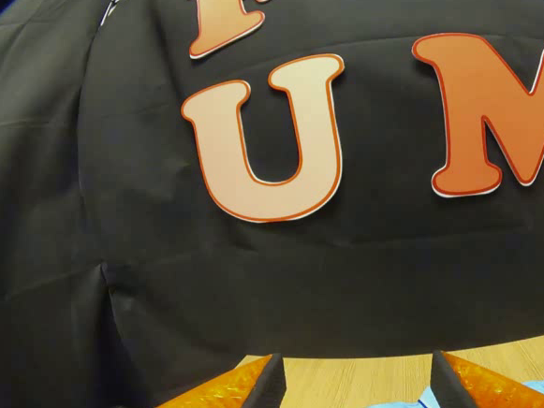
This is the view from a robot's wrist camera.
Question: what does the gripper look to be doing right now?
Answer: Unclear, nothing visibly held

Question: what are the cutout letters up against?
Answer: The letters are on a black fabric-like backdrop.

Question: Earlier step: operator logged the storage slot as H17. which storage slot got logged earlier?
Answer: H17

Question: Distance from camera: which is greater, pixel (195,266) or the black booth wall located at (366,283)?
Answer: pixel (195,266)

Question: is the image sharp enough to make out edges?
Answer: Yes, mostly sharp

